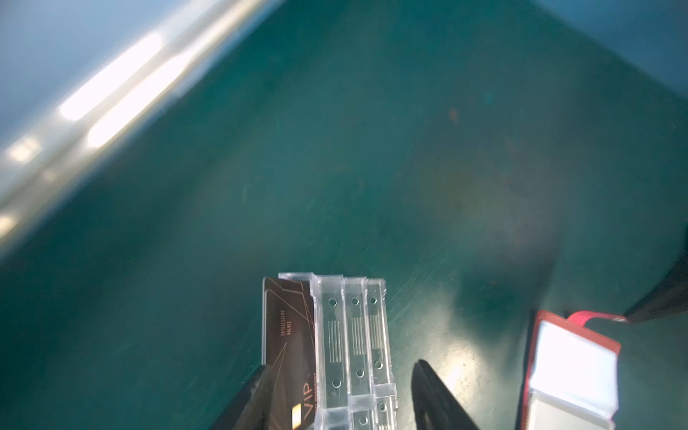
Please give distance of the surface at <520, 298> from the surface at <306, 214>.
That's roughly 26.4 centimetres.
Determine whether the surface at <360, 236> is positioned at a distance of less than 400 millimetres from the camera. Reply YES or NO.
YES
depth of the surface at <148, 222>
The surface at <148, 222> sits about 24.5 centimetres away.
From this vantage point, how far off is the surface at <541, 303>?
The surface at <541, 303> sits about 28.2 centimetres away.
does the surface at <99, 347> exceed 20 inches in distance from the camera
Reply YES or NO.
NO
